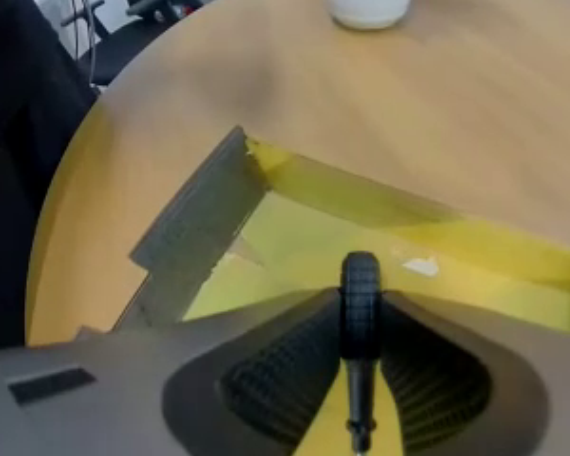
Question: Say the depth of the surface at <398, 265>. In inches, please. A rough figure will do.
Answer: 6 in

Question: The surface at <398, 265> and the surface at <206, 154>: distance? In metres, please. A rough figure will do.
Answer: 0.16 m

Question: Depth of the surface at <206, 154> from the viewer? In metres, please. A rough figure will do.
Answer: 0.22 m

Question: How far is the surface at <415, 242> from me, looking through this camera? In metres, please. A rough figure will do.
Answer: 0.15 m

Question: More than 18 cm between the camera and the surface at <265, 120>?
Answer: Yep

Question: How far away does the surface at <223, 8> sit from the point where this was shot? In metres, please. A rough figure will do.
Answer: 0.37 m

